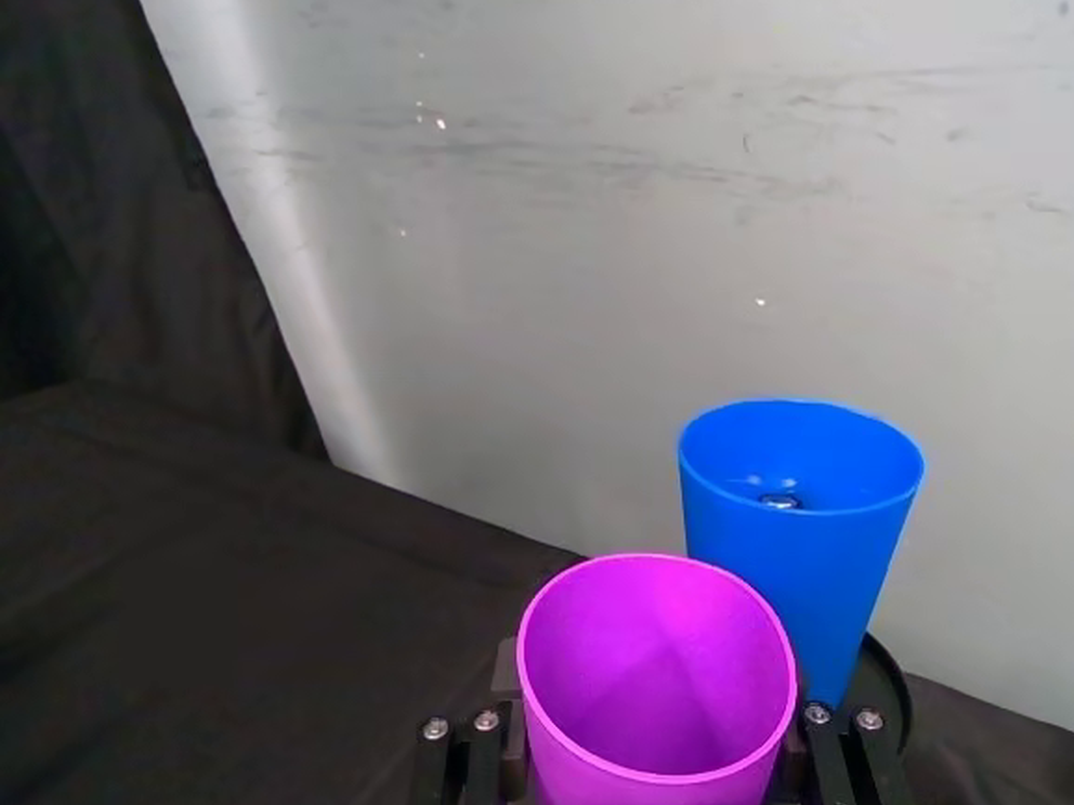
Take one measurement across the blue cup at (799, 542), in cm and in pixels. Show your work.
Real size ≈ 5.7 cm
Endpoints: (682, 501), (885, 573)
Size in the image = √((885 − 682)² + (573 − 501)²) = 215 px
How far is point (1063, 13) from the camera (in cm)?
42.1
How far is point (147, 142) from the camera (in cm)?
73.1
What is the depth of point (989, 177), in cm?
48.0
